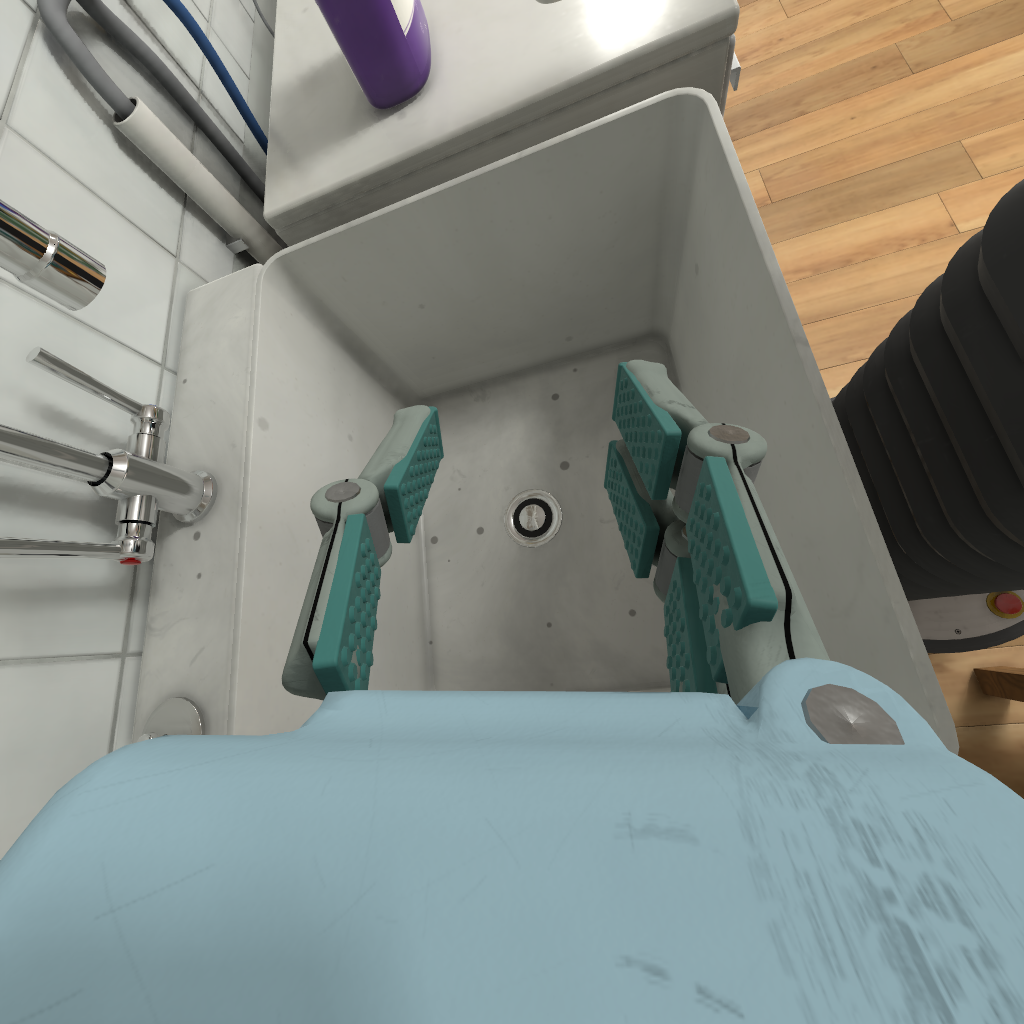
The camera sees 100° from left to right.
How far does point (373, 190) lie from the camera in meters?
0.516

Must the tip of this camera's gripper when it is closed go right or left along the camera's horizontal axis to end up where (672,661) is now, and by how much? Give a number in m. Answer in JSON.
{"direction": "right", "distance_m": 0.030}

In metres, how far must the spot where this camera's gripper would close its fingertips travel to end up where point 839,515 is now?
0.264

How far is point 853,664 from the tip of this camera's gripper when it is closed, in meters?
0.317

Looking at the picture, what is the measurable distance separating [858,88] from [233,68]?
5.518 feet

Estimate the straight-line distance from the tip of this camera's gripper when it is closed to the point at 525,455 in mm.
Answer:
555

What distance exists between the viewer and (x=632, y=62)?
1.405ft

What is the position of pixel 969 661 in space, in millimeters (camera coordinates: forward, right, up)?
(885, 945, -309)

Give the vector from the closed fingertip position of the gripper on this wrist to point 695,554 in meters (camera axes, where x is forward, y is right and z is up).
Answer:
(-0.051, 0.030, -0.025)

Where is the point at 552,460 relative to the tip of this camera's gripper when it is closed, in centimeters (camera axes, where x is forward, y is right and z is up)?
(53.5, 5.9, 6.3)

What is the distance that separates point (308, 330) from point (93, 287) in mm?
387

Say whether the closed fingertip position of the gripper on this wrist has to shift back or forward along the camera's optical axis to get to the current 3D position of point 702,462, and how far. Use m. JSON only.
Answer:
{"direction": "back", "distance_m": 0.044}

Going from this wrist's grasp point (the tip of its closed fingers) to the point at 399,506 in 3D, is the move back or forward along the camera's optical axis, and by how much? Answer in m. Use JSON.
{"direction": "back", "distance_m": 0.026}

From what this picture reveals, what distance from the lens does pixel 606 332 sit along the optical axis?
2.144 ft

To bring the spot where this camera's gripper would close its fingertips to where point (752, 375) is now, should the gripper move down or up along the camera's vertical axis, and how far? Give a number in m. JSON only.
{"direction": "up", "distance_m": 0.103}

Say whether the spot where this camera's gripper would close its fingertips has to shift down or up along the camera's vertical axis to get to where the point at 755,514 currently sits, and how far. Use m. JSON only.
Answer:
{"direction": "down", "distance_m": 0.018}

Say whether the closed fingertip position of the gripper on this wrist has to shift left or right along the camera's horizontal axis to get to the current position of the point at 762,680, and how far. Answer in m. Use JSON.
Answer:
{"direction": "right", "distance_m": 0.022}

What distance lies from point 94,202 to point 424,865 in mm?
680

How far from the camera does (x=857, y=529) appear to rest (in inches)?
10.52

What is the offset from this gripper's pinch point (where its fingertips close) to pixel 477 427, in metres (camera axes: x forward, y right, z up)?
(0.588, -0.062, 0.124)
